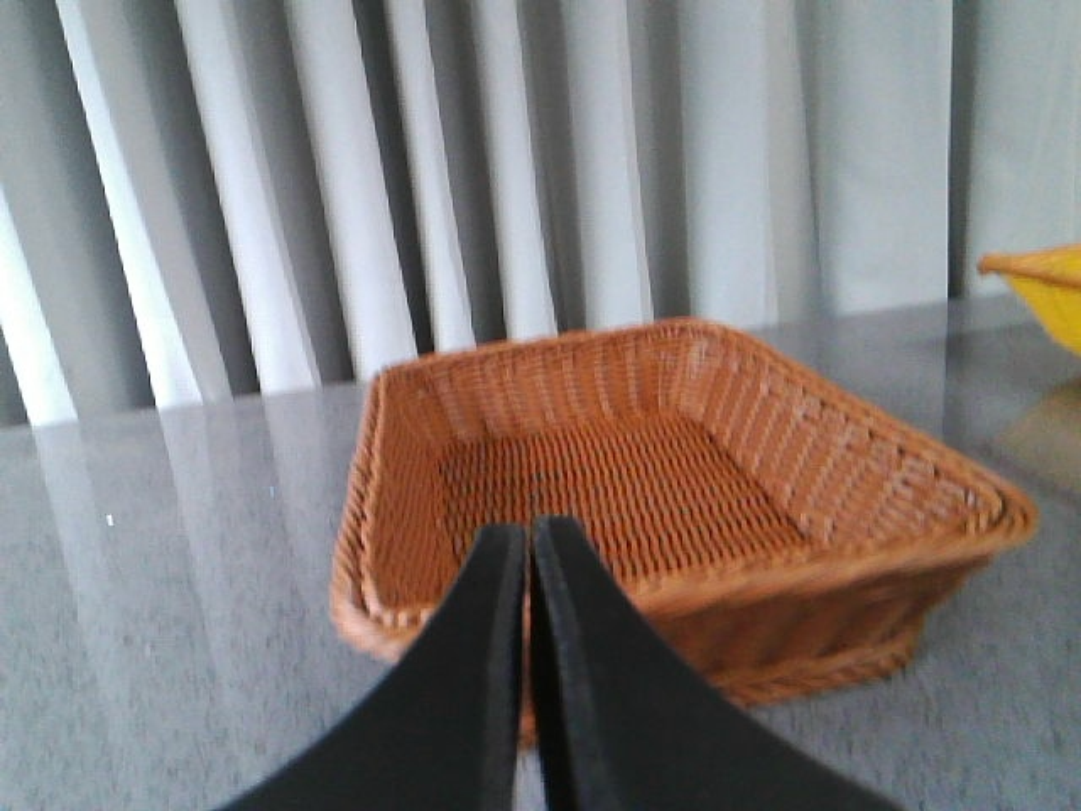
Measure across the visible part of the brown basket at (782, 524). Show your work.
Physical span: about 26.2 cm
Edges: (353, 465), (1008, 547)
Span in the image = sqrt((1008 - 353)^2 + (547 - 465)^2) = 660 px
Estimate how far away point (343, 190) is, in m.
0.707
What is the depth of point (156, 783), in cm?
29.2
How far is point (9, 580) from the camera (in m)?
0.455
